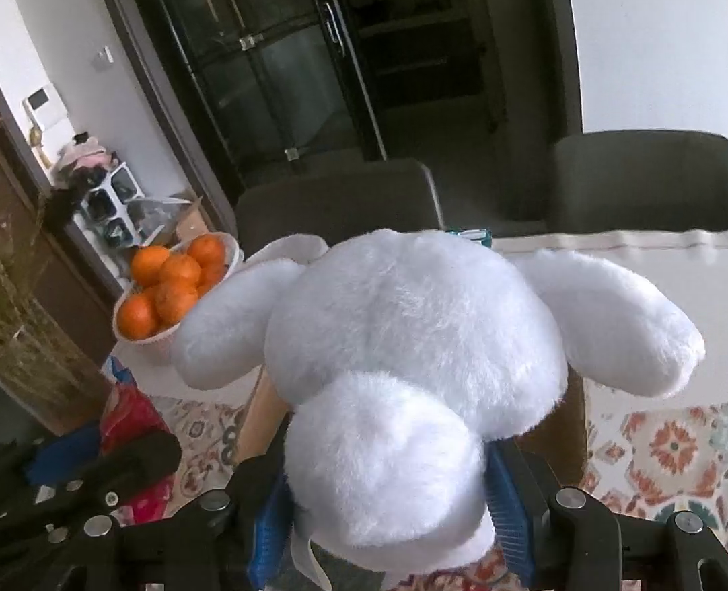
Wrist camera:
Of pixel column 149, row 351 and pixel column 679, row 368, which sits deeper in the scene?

Of pixel column 149, row 351 and pixel column 679, row 368, the one sitting further away is pixel column 149, row 351.

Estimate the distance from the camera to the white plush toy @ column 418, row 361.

The depth of the white plush toy @ column 418, row 361 is 79 millimeters.

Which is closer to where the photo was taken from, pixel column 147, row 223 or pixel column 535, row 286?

Between pixel column 147, row 223 and pixel column 535, row 286, the one that comes first in depth is pixel column 535, row 286.

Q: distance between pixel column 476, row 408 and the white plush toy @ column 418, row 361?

Straight-line distance, pixel column 476, row 408 to the white plush toy @ column 418, row 361: 16 millimeters.

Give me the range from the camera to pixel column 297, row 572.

Pixel column 297, row 572 sits 300 millimeters from the camera.

